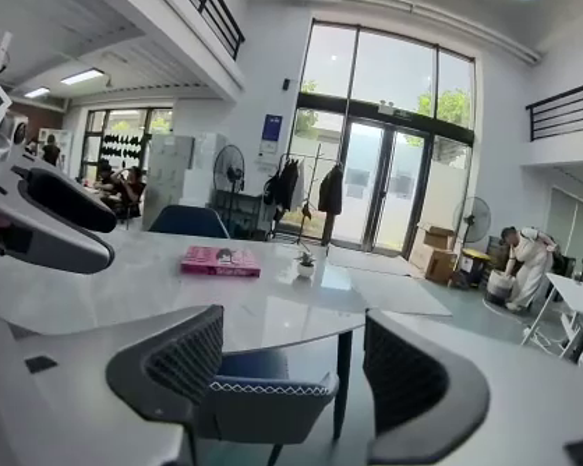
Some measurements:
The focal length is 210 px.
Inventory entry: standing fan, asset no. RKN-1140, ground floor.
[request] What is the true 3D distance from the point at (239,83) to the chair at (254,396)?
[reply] 4.14 meters
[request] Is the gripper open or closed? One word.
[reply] Open
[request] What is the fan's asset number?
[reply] The fan's asset number is RKN-1140.
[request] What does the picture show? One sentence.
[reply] A wide-angle view past gripper fingers shows a bright, high-ceilinged room with a white table holding a pink box and a small potted plant, while a person bends over a bucket near the tall glass doors.
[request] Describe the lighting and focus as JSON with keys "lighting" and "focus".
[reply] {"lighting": "bright daylight from tall windows", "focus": "slightly soft"}
